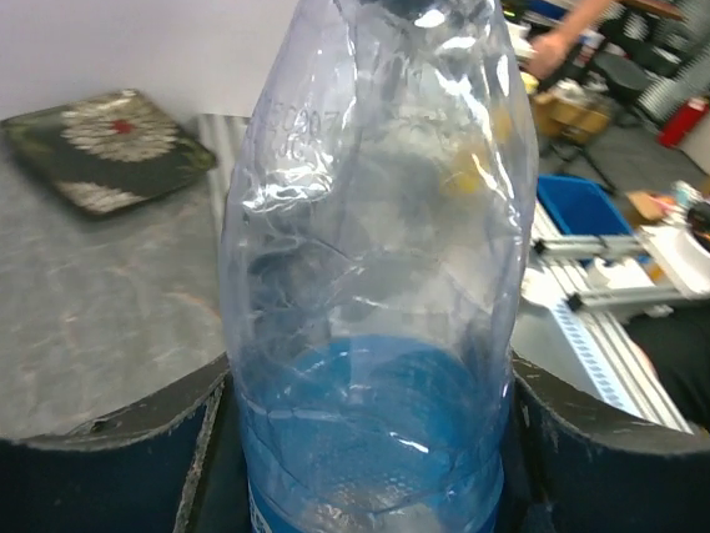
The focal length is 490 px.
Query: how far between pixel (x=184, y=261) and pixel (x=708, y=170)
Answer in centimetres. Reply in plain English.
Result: distance from pixel (x=184, y=261) to pixel (x=708, y=170) is roughly 397.4 cm
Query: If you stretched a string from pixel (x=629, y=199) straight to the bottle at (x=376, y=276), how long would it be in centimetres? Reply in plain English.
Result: Pixel (x=629, y=199) and the bottle at (x=376, y=276) are 290.3 cm apart.
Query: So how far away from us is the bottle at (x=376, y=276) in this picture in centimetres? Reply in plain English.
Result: The bottle at (x=376, y=276) lies at roughly 7.6 cm from the camera.
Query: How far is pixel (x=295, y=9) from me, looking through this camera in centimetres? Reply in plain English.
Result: The estimated depth of pixel (x=295, y=9) from the camera is 67.1 cm.
